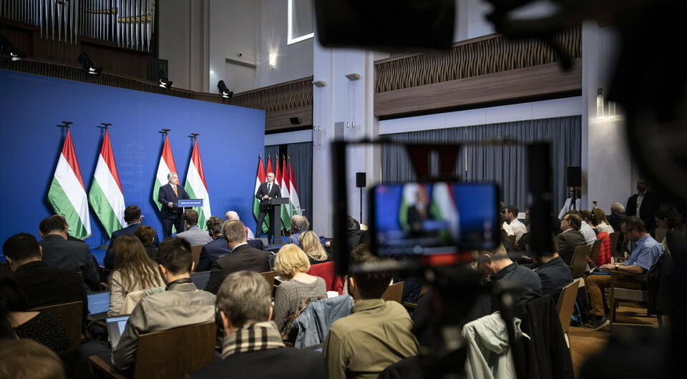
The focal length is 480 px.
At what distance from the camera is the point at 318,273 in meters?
3.78

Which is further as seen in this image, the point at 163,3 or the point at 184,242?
the point at 163,3

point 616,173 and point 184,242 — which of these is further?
point 616,173

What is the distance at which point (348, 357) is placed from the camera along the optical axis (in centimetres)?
185

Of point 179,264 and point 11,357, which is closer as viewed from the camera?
point 11,357

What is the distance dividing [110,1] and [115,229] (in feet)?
23.2

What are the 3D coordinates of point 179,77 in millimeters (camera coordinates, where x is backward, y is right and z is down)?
(-14188, -4886, -3332)

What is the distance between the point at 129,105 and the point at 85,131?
3.09ft

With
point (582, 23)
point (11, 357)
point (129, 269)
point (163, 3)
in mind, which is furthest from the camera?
point (163, 3)

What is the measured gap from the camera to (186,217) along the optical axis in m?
5.85

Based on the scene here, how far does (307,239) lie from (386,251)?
345 cm

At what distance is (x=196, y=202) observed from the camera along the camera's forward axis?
332 inches

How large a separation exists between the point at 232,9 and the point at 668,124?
1564 cm

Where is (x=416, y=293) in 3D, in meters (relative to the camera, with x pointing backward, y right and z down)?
(-4.25, 0.65, 0.93)

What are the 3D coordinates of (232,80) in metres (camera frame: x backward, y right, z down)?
(-14.83, -3.46, -3.39)

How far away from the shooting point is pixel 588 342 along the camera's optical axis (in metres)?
4.45

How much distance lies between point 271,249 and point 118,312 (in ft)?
15.4

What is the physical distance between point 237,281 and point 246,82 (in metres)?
14.1

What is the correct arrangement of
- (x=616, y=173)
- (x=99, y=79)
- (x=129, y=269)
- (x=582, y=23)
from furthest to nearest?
(x=99, y=79), (x=616, y=173), (x=129, y=269), (x=582, y=23)

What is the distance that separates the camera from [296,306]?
290cm

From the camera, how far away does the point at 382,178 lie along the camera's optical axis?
36.6 feet

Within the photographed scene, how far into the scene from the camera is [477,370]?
2.16 metres

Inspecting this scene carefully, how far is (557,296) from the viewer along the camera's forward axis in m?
3.39
